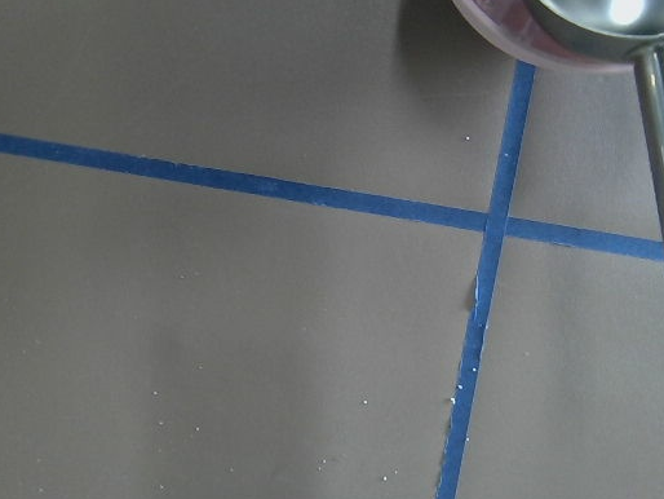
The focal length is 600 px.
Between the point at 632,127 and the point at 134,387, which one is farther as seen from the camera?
the point at 134,387

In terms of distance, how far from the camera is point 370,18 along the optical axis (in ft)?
1.005

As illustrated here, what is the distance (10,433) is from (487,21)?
323mm

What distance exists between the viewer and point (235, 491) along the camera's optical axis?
0.328m

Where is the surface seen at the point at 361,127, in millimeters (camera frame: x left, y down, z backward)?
(-15, -64, -310)

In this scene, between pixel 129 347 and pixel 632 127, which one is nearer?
pixel 632 127

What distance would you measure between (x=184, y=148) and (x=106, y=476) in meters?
0.185

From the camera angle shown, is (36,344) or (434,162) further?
(36,344)

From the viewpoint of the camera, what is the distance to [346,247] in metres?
0.315

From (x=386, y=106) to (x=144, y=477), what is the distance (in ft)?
0.787

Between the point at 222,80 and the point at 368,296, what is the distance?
0.136 m

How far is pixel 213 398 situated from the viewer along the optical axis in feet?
1.067

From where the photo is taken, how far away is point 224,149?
1.036 feet

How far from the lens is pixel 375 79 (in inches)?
12.13

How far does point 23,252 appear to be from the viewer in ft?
1.072

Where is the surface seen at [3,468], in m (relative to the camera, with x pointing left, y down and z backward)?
(0.182, 0.121, -0.336)

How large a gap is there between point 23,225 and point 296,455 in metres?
0.192

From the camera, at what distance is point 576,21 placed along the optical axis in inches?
8.49

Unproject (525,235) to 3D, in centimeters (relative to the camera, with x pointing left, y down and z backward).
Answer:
(-10.1, -0.7, -30.8)

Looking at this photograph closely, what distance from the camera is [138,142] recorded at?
1.045 ft

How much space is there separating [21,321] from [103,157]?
0.100 m
